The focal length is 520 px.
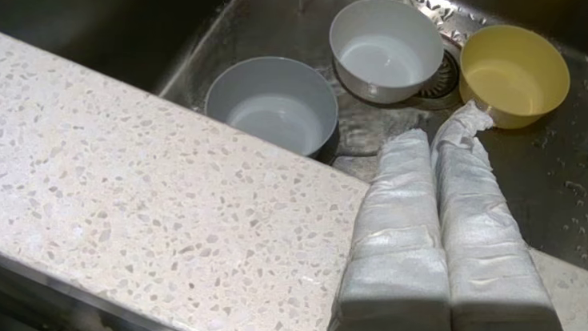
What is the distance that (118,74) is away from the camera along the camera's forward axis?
19.59 inches

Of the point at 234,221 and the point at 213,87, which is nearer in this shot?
the point at 234,221

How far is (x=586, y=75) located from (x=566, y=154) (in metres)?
0.12

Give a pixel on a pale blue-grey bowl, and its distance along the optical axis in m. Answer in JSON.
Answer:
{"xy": [273, 102], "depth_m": 0.542}

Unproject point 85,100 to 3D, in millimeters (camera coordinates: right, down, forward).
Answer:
(-101, -32, 274)

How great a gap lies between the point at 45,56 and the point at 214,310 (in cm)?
16.2

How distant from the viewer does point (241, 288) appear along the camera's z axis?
22.7cm

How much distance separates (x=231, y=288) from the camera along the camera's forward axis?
227 mm

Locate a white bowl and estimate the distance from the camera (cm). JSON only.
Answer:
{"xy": [386, 48], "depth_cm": 57.2}

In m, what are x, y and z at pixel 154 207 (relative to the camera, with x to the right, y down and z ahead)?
(-0.062, 0.019, 0.246)

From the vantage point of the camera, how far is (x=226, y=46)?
59.3cm

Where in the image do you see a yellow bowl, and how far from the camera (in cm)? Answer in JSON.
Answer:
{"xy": [514, 76], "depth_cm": 54.8}

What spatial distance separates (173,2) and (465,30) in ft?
1.06

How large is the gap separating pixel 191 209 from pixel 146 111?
0.195 ft

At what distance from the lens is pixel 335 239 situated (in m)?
0.24

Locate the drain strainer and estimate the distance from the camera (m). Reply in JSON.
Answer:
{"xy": [442, 76], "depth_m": 0.571}

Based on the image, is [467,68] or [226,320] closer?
[226,320]

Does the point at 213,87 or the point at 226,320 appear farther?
the point at 213,87

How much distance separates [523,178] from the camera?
499 millimetres

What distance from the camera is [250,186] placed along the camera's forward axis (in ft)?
0.82

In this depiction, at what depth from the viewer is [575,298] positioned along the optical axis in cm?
21.9
